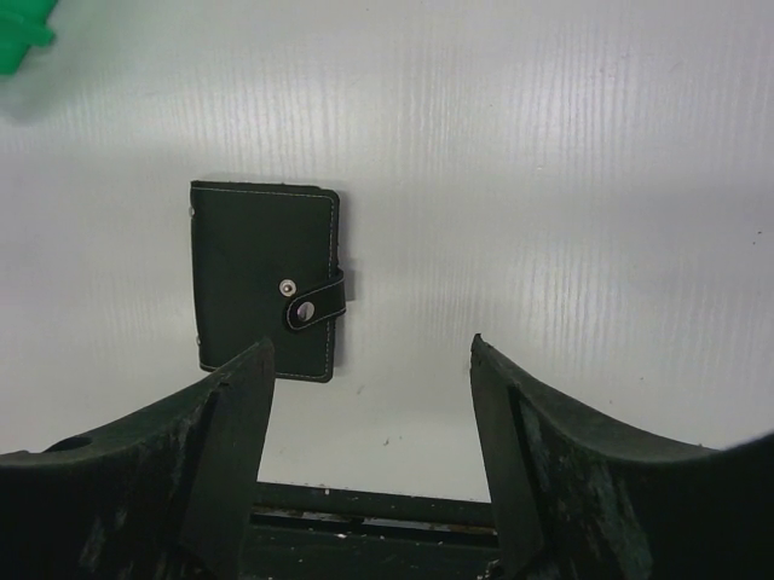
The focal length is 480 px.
Input: From the camera's view, which way should the gripper move to get away from the small metal stud at column 286, row 286: left or right?
Output: right
Input: To approach the small metal stud at column 286, row 286 from its side facing away from the gripper, should you come in from the left or right, in the camera's view?
Output: left
